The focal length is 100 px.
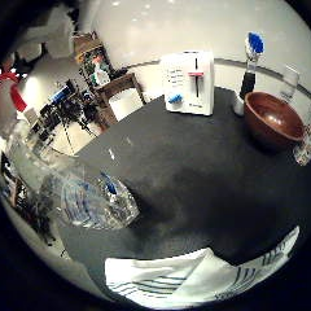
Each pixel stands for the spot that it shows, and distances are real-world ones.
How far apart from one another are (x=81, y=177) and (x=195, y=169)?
188 mm

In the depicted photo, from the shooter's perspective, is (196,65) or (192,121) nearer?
(196,65)

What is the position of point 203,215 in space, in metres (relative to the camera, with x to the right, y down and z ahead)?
(0.077, 0.106, 0.143)

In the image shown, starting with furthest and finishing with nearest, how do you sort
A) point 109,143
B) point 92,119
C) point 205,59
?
point 92,119
point 109,143
point 205,59

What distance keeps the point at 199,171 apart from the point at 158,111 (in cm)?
25.5

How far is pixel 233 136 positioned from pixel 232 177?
11.1 centimetres

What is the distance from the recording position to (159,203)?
0.175 m

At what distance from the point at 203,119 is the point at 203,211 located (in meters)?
0.241

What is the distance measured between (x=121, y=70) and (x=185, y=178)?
126.0 centimetres

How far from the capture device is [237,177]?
0.505ft

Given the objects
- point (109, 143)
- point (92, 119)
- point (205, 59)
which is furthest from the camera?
point (92, 119)

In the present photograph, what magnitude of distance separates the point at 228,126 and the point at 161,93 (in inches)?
30.70

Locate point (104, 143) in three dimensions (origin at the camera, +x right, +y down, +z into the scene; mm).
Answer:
(-173, -35, 309)

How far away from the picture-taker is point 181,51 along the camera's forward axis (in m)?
0.343

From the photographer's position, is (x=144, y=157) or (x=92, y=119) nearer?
(x=144, y=157)

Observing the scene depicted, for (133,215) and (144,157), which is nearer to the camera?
(133,215)

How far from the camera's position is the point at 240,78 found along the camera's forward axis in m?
0.248

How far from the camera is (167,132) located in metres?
0.265

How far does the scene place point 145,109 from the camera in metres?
0.367

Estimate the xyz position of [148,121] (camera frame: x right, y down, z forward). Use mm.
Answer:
(-26, -115, 316)

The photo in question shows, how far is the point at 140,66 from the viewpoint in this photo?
0.702 metres

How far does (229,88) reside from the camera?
1.081 feet

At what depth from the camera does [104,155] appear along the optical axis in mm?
279
